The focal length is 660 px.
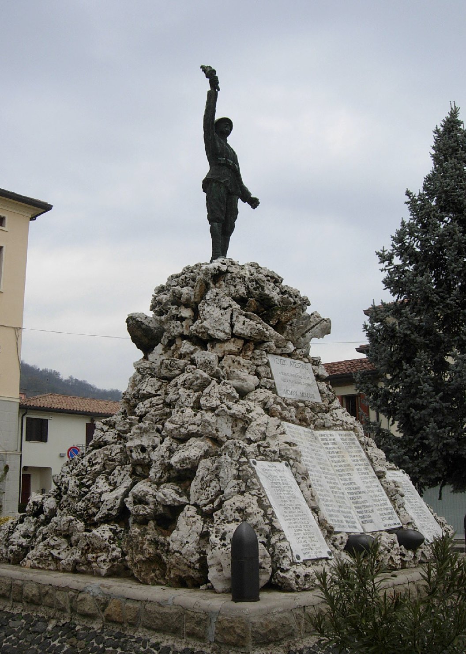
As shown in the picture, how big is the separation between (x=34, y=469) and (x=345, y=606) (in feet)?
93.7

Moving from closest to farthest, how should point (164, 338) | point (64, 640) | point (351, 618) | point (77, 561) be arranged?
1. point (351, 618)
2. point (64, 640)
3. point (77, 561)
4. point (164, 338)

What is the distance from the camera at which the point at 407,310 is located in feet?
41.9

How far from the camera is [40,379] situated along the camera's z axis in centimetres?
4572

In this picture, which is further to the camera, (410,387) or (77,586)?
(410,387)

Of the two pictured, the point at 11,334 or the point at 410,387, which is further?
the point at 11,334

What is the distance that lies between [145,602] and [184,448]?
4.67 ft

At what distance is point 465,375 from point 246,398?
661 cm

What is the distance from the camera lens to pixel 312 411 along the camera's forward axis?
286 inches

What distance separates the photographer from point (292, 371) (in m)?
7.27

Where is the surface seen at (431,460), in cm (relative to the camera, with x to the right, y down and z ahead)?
(368, 246, 1214)

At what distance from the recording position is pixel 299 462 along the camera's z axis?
6066 mm

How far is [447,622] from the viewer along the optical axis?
3096 mm

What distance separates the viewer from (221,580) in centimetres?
486

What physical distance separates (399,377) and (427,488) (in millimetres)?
2267

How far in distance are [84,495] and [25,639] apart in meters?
1.55

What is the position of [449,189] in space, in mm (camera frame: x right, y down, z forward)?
(4316, -2732, 13094)

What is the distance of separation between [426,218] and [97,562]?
10.3 metres

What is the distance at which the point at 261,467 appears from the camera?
5.59 meters

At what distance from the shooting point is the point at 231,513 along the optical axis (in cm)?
520

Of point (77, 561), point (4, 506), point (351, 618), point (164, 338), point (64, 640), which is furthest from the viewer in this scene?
point (4, 506)

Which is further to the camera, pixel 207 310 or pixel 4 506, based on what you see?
pixel 4 506

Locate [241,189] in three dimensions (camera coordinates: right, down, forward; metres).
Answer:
(0.11, -1.77, 8.45)
